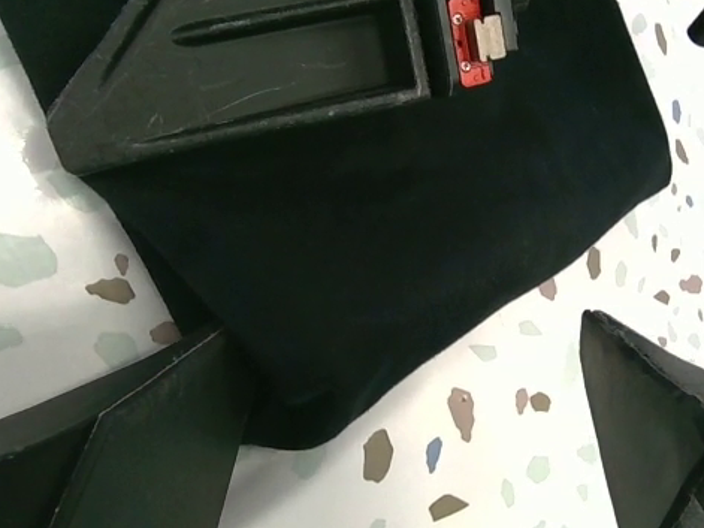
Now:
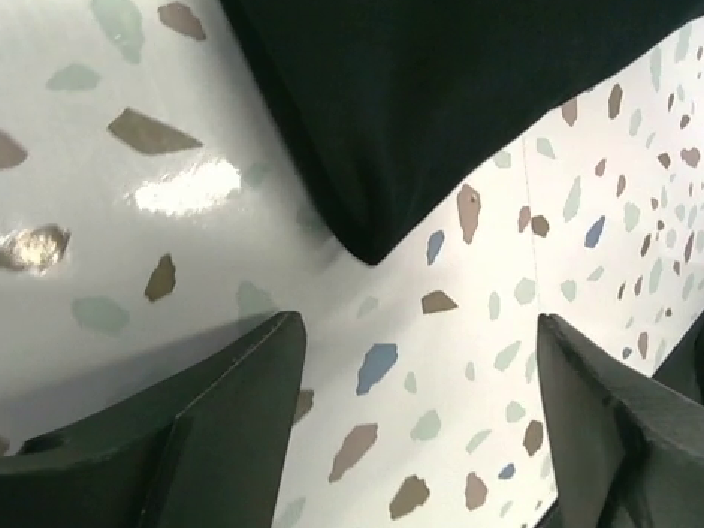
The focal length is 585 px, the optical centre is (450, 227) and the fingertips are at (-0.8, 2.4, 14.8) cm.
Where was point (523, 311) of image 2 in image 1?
[541, 489]
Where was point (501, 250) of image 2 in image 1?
[504, 436]
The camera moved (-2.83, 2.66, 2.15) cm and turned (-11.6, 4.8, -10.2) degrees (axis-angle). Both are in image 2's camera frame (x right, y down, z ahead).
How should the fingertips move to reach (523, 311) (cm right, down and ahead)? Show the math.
Same point in image 1: (541, 489)
Lens distortion: small
Corrected for the turn = (541, 489) rotated by (11.6, -4.8, 10.2) degrees = (453, 363)
Parallax in x = 453 - 523 = -70 px
Pixels from centre = 453 - 450 = 3 px
Depth = (focal length * move right - pixels from centre * move ahead) / parallax = (585 * (-2.83) - 3 * 2.15) / (-70) = (-1655.55 - 6.45) / (-70) = -1662 / (-70) = 23.7 cm
Right of the camera = (x - centre x) * depth / focal length = (523 - 450) * 23.7 / 585 = 3.0 cm
Down from the camera = (y - centre y) * depth / focal length = (311 - 227) * 23.7 / 585 = 3.4 cm
From the fingertips = (right, down, depth) - fingertips = (3.0, 3.4, 23.7) - (-0.8, 2.4, 14.8) = (3.8, 1.0, 8.9) cm
If I closed now, would that point be between the fingertips? no
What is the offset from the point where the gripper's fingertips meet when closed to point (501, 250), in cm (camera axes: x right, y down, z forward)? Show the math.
Same point in image 1: (504, 436)
Lens distortion: small
Corrected for the turn = (504, 436) rotated by (11.6, -4.8, 10.2) degrees = (428, 312)
Parallax in x = 428 - 501 = -73 px
Pixels from centre = 428 - 450 = -22 px
Depth = (focal length * move right - pixels from centre * move ahead) / parallax = (585 * (-2.83) - (-22) * 2.15) / (-73) = (-1655.55 - (-47.3)) / (-73) = -1608.25 / (-73) = 22.0 cm
Right of the camera = (x - centre x) * depth / focal length = (501 - 450) * 22.0 / 585 = 1.9 cm
Down from the camera = (y - centre y) * depth / focal length = (250 - 227) * 22.0 / 585 = 0.9 cm
From the fingertips = (right, down, depth) - fingertips = (1.9, 0.9, 22.0) - (-0.8, 2.4, 14.8) = (2.7, -1.5, 7.2) cm
If I closed now, would that point be between the fingertips? no
